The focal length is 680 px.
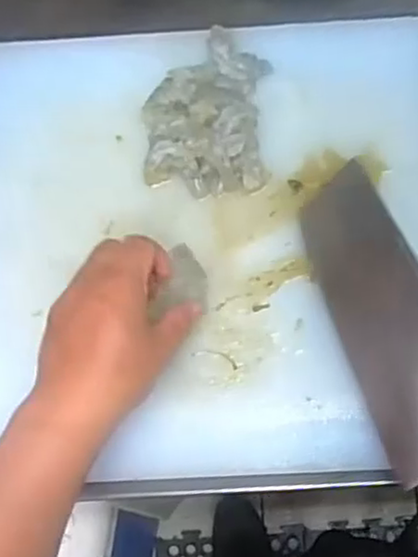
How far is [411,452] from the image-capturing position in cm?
42.2

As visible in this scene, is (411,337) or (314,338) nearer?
(411,337)

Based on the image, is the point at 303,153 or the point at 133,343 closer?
the point at 133,343

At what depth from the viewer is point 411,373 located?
1.401 feet

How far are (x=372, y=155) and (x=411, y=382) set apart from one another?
176 millimetres

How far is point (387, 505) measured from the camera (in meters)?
1.213

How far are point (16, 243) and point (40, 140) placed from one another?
3.14 inches

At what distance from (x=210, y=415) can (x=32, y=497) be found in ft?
0.481

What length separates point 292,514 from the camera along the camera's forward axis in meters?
1.247

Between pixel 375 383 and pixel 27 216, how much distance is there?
28.6cm

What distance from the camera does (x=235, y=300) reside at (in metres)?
0.507

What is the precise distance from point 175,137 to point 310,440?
238 millimetres

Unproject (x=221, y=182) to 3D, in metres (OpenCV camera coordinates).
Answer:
(0.011, -0.070, 0.529)

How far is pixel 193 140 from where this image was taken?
515mm

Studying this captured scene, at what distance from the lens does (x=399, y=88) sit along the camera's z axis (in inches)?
20.48

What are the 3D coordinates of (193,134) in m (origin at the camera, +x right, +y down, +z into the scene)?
(-0.009, -0.101, 0.521)

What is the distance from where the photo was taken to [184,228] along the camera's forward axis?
0.530 m

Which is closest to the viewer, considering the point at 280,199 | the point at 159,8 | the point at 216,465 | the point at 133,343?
the point at 133,343

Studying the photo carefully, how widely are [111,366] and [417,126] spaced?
28.5 centimetres

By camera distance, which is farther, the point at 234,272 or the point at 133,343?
the point at 234,272

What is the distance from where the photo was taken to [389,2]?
60.0cm

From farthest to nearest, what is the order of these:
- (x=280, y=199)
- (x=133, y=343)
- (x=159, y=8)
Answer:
(x=159, y=8) > (x=280, y=199) > (x=133, y=343)

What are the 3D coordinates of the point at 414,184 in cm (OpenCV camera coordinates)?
(15.1, -6.8, 50.0)
